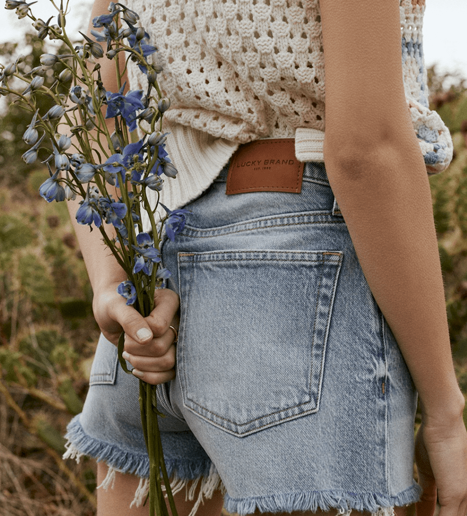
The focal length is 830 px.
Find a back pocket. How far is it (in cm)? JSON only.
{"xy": [254, 334], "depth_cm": 69.5}
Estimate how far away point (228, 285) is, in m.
0.716
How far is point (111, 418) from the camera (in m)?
0.820
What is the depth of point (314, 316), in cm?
68.3
